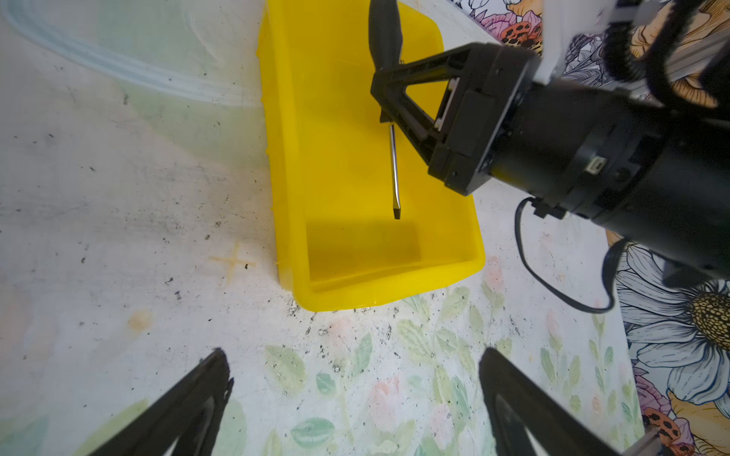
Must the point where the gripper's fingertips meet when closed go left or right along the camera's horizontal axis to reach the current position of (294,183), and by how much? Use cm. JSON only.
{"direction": "left", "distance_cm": 3.8}

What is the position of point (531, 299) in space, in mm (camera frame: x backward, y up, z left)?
(-402, -116, -275)

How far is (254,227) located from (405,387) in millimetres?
208

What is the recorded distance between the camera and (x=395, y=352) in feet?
0.854

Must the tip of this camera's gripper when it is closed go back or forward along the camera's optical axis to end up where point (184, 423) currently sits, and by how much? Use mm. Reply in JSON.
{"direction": "back", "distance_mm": 24}

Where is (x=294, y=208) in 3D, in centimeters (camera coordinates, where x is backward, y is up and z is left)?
(-15.7, 0.7, 3.8)

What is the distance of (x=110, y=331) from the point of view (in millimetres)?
160

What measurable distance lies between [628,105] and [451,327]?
0.250m

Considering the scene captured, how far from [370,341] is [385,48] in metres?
0.240

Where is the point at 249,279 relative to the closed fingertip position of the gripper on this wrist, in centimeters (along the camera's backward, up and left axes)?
(-11.1, 0.7, 8.5)

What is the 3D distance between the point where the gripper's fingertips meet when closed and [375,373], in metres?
0.175

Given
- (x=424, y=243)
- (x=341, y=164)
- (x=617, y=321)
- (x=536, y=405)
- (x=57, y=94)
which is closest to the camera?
(x=536, y=405)

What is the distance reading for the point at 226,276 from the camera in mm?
198

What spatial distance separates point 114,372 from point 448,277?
0.769 feet

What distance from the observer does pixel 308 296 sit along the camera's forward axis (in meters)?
0.152

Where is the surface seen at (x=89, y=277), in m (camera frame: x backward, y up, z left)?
(-0.160, -0.034, 0.168)

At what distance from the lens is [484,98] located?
13.9cm

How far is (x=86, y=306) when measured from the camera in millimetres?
157

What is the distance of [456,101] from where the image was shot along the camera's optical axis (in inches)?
5.97

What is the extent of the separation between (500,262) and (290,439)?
0.335m

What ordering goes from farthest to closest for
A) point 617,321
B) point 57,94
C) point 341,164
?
point 617,321
point 341,164
point 57,94

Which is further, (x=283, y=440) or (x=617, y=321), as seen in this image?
(x=617, y=321)

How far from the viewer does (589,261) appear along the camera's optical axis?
1.750 ft

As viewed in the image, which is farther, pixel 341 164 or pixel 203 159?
pixel 341 164

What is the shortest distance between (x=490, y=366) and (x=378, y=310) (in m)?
0.175

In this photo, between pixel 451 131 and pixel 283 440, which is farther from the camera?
pixel 283 440

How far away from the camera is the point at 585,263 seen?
0.524 metres
